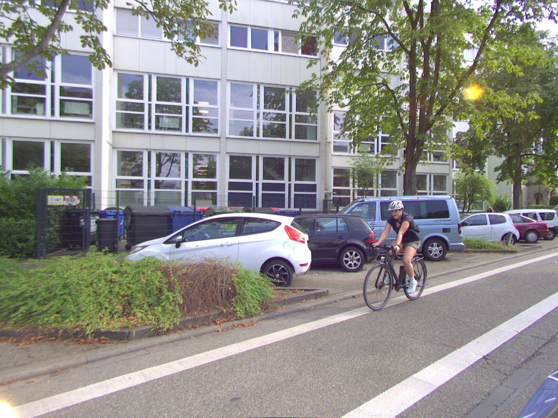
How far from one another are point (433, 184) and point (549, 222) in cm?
1090

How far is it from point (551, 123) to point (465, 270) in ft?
57.6

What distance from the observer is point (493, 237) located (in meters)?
14.9

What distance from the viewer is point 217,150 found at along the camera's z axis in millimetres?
17959

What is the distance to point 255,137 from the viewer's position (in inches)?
724

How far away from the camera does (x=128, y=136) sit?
17010 millimetres

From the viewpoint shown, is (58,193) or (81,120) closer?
(58,193)

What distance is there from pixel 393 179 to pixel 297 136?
28.8 ft

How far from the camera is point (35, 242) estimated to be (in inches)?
369

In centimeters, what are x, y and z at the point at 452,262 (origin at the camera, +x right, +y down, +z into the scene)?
(486, 144, 967)

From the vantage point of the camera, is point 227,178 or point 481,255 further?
point 227,178

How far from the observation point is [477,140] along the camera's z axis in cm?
2037

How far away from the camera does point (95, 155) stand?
49.6 ft

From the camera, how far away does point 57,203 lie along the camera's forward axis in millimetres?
9627

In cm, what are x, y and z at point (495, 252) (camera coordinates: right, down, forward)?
(755, 145, 1201)

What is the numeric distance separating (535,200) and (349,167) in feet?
103

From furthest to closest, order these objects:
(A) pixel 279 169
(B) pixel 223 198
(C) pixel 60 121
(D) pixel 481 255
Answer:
(A) pixel 279 169, (B) pixel 223 198, (C) pixel 60 121, (D) pixel 481 255

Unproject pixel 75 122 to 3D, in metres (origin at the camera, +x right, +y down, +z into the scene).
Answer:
(-8.76, -3.58, 14.95)

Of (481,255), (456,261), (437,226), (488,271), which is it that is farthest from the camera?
(481,255)

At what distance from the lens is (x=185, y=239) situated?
6814 millimetres

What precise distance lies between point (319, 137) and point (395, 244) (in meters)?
14.2

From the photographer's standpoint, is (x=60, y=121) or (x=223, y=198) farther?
(x=223, y=198)

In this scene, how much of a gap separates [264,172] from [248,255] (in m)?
16.8
